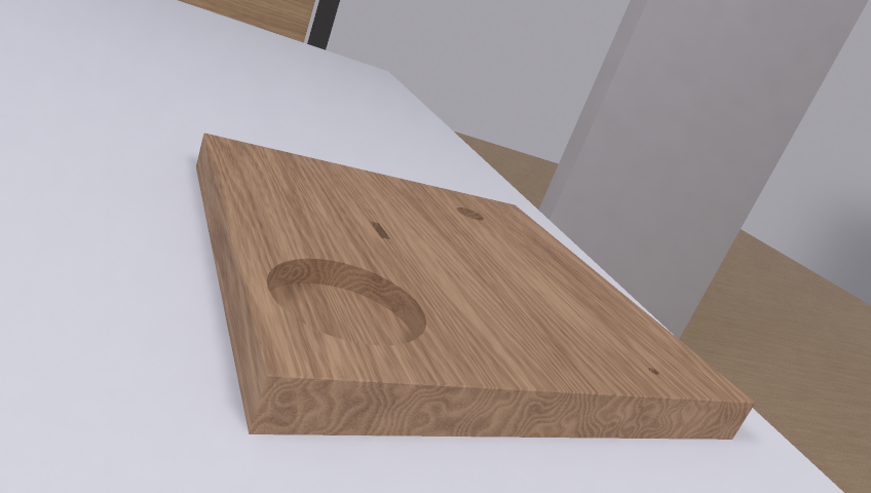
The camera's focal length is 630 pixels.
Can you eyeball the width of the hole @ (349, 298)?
~5.5 cm.
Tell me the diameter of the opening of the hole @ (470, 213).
~1.6 cm.
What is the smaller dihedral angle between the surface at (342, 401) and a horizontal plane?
~90 degrees.
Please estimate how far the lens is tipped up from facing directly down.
~71 degrees.
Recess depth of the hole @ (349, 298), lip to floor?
~1.0 cm.
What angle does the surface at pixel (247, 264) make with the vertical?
~90 degrees.
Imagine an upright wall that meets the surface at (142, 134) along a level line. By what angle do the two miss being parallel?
~90 degrees.
